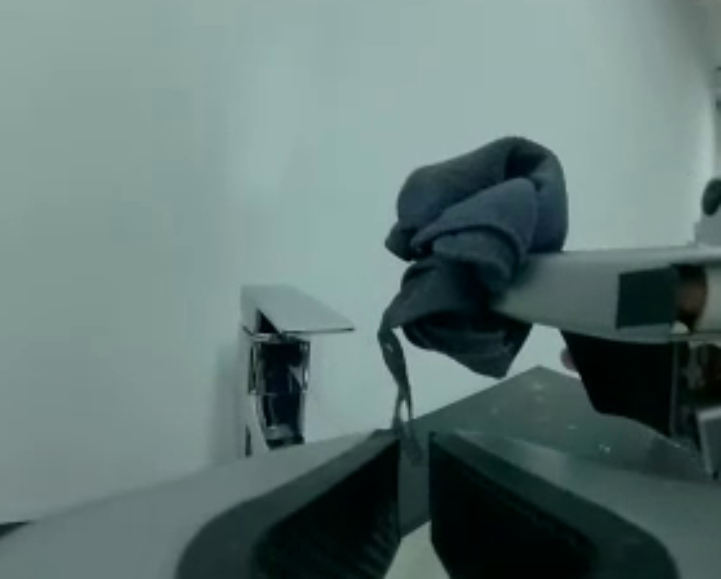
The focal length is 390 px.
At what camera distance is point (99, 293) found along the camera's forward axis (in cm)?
23.8

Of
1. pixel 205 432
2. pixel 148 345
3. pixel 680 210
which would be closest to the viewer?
pixel 148 345

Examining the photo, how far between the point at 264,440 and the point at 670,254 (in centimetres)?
24.4

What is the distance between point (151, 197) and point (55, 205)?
0.200 ft

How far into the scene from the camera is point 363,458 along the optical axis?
0.093 metres

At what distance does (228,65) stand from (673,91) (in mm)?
1786

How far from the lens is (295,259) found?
326 millimetres

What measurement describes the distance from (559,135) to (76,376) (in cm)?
71.7

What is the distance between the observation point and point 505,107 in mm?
470

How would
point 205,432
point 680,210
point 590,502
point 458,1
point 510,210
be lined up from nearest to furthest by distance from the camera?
point 590,502 < point 510,210 < point 205,432 < point 458,1 < point 680,210

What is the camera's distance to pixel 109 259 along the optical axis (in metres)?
0.237

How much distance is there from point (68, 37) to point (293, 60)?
164 millimetres

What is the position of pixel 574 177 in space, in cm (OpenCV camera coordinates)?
(40.4, -20.9, 64.8)

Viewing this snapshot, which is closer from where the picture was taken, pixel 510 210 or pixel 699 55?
pixel 510 210

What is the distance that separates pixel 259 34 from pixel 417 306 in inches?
9.85

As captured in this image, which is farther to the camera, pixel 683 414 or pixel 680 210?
pixel 680 210

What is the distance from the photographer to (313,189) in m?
0.323

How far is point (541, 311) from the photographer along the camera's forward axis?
13.6cm

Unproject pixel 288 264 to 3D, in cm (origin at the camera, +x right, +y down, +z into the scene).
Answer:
(-6.0, -2.0, 32.2)

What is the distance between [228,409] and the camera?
1.038 feet

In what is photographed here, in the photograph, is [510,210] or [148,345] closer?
[510,210]

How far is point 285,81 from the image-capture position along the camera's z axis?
28.2 centimetres

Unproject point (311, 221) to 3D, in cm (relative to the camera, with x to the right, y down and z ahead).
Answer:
(-4.2, -5.8, 32.8)
